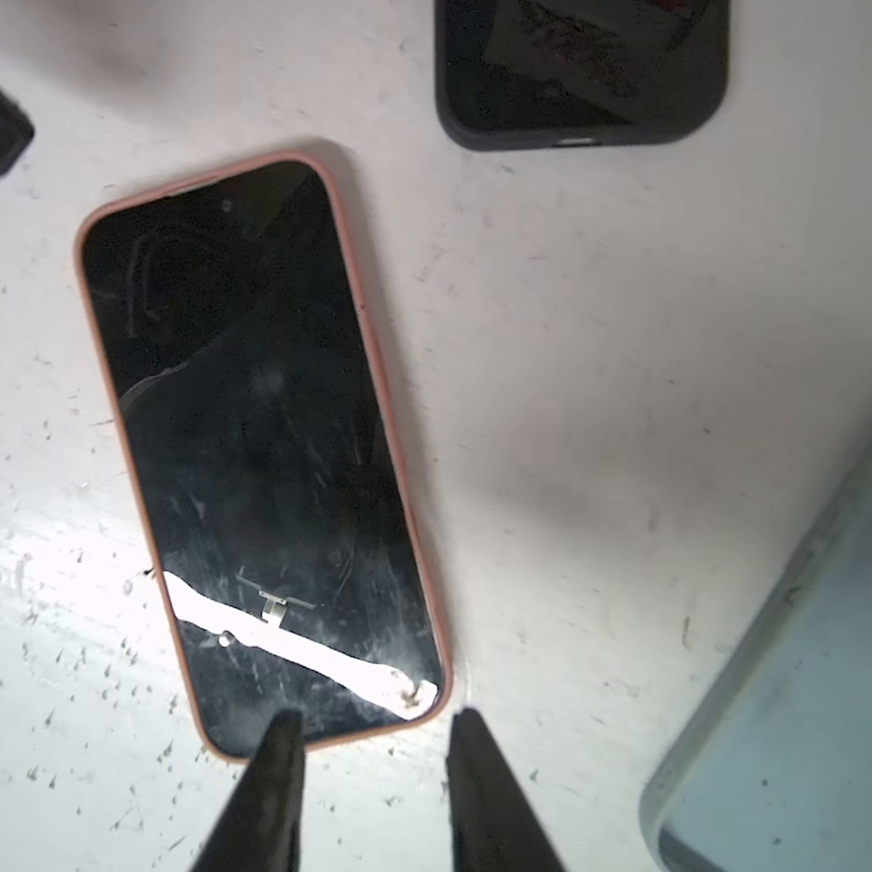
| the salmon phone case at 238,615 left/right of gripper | Left |
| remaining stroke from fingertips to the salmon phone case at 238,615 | 60 mm |
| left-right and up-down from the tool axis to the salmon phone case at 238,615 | Left by 37 mm; down by 35 mm |
